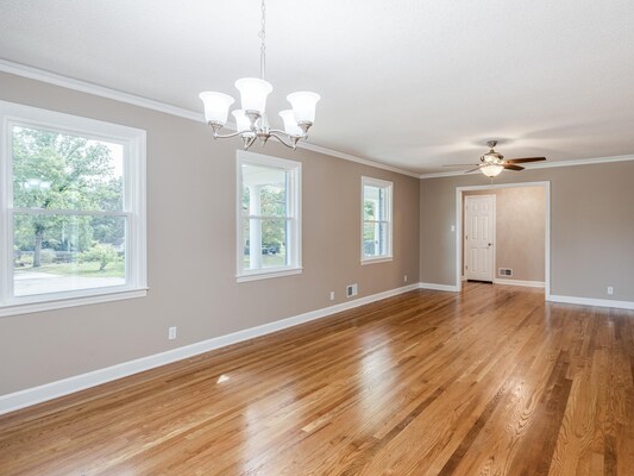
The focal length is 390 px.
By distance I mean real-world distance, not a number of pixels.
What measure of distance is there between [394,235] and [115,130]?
17.2 ft

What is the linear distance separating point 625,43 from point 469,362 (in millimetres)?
2876

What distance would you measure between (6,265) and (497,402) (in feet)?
12.4

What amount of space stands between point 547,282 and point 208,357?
597cm

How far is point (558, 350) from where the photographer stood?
4161mm

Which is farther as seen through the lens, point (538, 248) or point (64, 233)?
point (538, 248)

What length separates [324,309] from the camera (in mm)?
5866

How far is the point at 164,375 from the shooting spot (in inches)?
142

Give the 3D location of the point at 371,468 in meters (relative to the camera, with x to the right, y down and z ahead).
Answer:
(0.31, 1.28, 2.18)

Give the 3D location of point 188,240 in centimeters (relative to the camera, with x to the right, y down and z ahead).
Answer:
(-130, 3, 407)

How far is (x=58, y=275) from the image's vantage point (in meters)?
3.27

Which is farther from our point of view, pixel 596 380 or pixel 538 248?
pixel 538 248

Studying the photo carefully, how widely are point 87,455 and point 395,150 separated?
504 centimetres

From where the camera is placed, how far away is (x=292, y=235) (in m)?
5.35

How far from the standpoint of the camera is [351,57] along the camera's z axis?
8.86 ft

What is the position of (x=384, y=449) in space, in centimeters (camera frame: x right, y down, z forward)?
(41, 127, 236)

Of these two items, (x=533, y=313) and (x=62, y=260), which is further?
(x=533, y=313)

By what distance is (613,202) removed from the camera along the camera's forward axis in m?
6.26

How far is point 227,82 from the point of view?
3187 mm

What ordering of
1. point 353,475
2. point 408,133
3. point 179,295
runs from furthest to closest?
point 408,133, point 179,295, point 353,475

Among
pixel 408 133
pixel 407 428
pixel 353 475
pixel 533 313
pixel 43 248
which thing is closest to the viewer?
pixel 353 475

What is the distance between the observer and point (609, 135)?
4702 mm

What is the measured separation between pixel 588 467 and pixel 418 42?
2.67 meters
